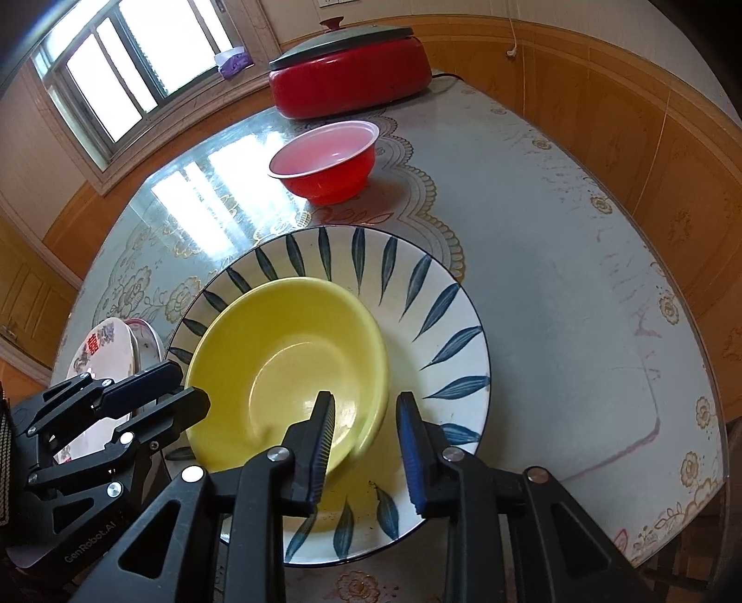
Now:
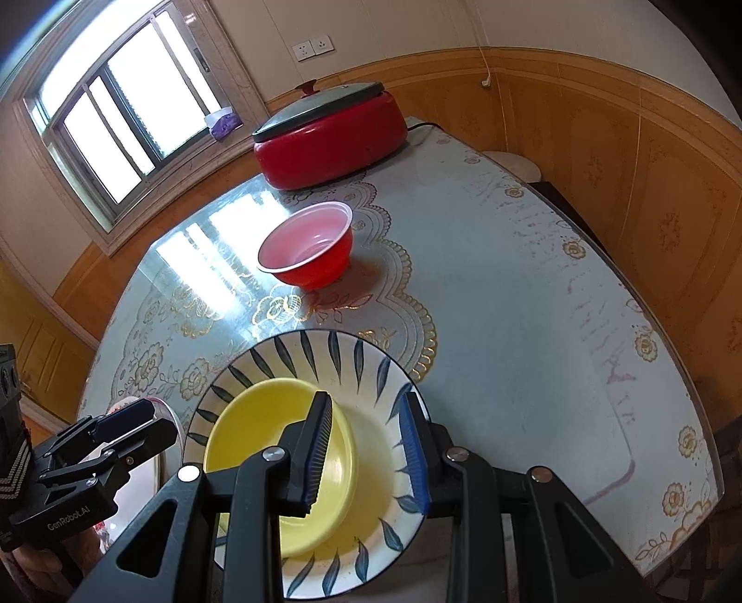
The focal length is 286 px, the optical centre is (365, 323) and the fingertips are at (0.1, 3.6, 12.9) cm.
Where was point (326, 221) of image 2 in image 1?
[348, 137]
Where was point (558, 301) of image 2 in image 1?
[587, 247]
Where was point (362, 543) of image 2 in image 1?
[382, 489]
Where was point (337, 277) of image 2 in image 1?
[353, 194]
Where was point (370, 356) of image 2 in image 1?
[405, 256]
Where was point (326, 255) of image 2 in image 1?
[346, 166]
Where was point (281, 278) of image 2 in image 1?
[292, 187]
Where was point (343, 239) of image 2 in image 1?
[365, 154]
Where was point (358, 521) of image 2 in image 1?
[376, 460]
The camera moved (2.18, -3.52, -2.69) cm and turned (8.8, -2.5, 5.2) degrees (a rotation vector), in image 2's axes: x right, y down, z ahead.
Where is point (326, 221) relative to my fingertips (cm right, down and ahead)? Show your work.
In image 1: (348, 137)
Lens distortion: too large to triangulate
Depth by eye ≈ 32.7 cm
Right of the camera ≈ -4.6 cm
Down from the camera ≈ -12.4 cm
Offset = (right, down, depth) - fingertips = (-4.6, -12.4, 32.7) - (0.1, 3.6, 12.9) = (-4.7, -16.0, 19.8) cm
Between the fingers? no
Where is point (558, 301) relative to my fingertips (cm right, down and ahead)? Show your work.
In image 1: (587, 247)
Lens distortion: too large to triangulate
Depth by eye ≈ 20.9 cm
Right of the camera ≈ 17.0 cm
Down from the camera ≈ -1.9 cm
Offset = (right, down, depth) - fingertips = (17.0, -1.9, 20.9) - (0.1, 3.6, 12.9) = (16.9, -5.5, 8.0) cm
Between the fingers? no
